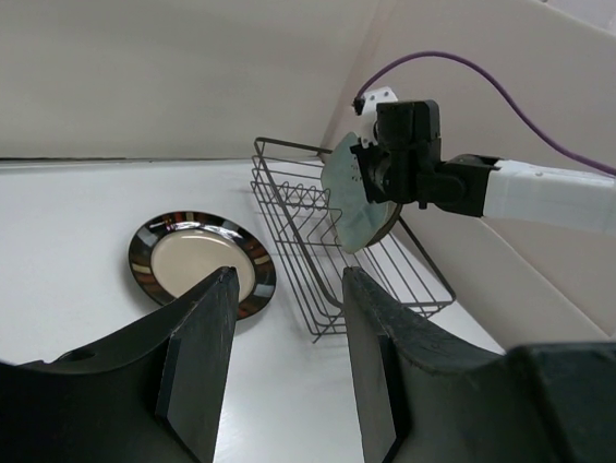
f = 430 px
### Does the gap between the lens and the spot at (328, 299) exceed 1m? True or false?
False.

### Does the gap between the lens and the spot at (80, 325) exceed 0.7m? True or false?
False.

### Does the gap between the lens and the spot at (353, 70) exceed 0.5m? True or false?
True.

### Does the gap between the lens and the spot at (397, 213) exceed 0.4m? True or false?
True.

